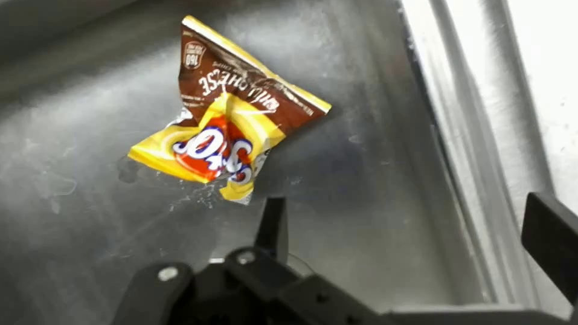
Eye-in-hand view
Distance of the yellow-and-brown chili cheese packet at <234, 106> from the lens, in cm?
33.3

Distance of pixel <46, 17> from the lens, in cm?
29.3

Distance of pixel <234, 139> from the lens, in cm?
33.5

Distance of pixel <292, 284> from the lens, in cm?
9.6

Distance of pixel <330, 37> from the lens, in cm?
34.4

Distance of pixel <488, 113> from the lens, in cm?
23.1

